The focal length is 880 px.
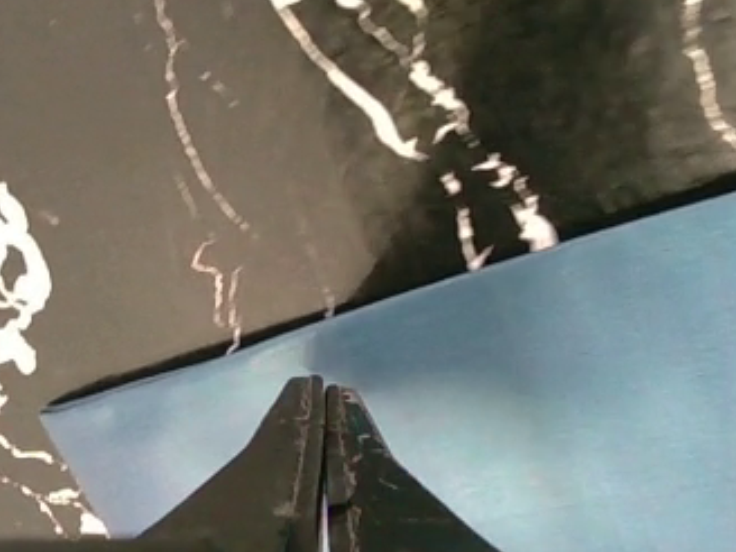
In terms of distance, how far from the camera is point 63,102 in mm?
155

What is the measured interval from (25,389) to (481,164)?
11.2 centimetres

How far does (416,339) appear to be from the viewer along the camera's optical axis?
152 mm

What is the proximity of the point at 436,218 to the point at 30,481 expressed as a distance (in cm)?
11.9

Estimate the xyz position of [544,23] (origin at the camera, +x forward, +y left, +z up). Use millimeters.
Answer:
(126, -25, 36)

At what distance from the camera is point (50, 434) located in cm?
18.9

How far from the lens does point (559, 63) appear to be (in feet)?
0.418

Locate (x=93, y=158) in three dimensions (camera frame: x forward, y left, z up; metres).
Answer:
(0.158, 0.050, 0.021)

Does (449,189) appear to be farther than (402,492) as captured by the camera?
Yes

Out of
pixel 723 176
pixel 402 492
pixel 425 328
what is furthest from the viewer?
pixel 425 328

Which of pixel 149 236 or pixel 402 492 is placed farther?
pixel 149 236

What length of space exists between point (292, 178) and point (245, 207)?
11 mm

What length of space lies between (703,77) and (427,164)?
42mm

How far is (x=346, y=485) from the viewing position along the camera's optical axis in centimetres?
10.0

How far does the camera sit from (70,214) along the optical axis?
0.164 meters

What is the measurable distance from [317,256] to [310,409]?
0.103 ft

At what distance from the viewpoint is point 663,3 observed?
12.0 cm

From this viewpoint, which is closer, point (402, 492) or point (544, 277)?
point (402, 492)

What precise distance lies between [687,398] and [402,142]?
0.061 m

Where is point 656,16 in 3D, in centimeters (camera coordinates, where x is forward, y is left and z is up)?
(12.1, -3.9, 3.5)

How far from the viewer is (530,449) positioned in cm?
15.4

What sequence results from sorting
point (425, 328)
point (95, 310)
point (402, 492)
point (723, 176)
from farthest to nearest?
point (95, 310)
point (425, 328)
point (723, 176)
point (402, 492)

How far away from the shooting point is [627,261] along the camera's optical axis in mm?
136
